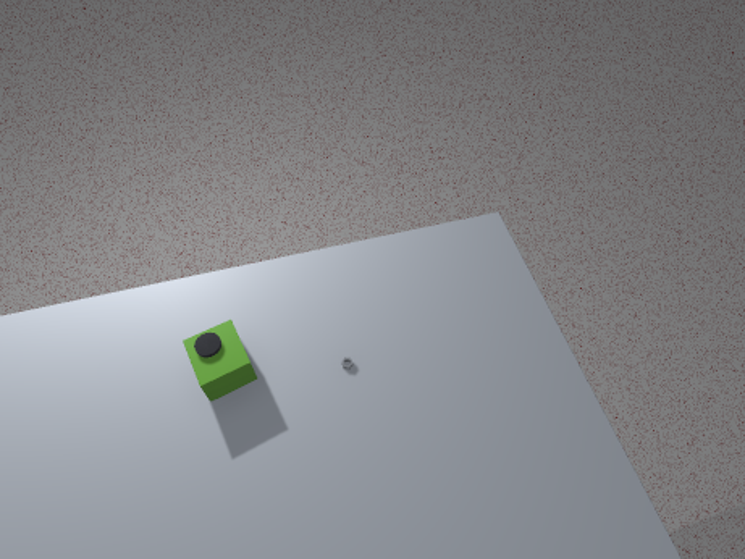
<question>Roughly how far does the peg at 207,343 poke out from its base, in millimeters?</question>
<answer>10mm</answer>
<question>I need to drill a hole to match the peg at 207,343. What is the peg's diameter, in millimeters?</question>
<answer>45mm</answer>
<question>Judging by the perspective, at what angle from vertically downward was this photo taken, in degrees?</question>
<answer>33°</answer>
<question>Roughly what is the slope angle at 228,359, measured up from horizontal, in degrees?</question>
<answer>0°</answer>
